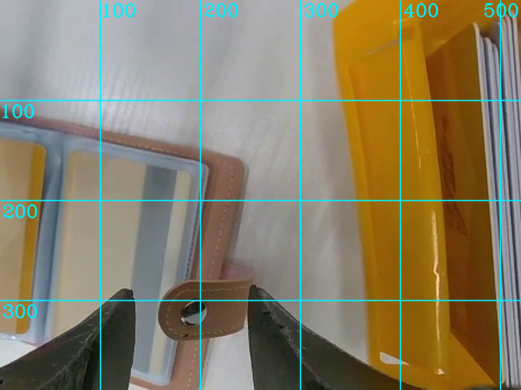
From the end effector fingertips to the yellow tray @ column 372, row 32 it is 3.7 in.
